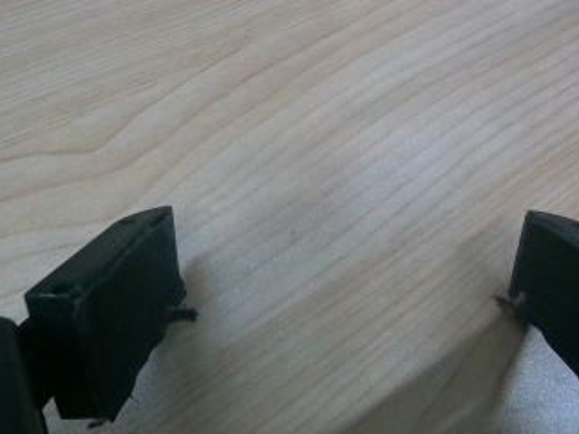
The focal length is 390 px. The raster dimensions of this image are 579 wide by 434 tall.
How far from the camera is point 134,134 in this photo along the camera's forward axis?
4.97 inches

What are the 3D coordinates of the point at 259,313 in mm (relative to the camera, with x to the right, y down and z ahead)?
(-7, 25, 100)

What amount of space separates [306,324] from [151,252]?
4.2cm

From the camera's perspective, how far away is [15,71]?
0.459 feet

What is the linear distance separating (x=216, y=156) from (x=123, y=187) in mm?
28

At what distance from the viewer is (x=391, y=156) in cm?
11.8

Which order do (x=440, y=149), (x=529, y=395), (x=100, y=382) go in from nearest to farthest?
(x=100, y=382), (x=529, y=395), (x=440, y=149)

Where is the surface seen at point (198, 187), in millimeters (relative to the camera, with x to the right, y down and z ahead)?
(-27, -9, 117)

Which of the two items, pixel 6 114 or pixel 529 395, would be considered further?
pixel 6 114

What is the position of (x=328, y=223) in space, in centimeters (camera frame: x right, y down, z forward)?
(1.1, 0.2, 11.0)

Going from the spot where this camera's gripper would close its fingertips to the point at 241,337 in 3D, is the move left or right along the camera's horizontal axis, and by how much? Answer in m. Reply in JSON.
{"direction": "left", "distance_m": 0.027}

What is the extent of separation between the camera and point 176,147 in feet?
0.404

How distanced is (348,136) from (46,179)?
0.092 m

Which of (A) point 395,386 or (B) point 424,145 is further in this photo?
(B) point 424,145

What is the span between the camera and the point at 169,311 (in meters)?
0.088

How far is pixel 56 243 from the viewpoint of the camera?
0.366 ft

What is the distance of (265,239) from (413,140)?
5.6cm

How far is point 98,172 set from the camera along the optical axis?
121 mm

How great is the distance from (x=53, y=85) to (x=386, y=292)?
0.128 meters

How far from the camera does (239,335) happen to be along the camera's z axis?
3.87 inches

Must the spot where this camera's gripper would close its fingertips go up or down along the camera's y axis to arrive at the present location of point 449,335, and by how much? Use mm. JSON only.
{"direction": "down", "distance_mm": 22}

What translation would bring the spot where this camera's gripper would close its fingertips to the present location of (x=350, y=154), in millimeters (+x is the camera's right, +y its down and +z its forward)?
(3, -27, 6)

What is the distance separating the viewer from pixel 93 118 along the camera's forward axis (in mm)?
130

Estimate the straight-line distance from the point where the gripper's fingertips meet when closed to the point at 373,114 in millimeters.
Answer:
44

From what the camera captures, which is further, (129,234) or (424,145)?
(424,145)

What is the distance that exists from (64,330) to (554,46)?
0.169 metres

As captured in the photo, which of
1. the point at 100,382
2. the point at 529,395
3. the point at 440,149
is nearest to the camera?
the point at 100,382
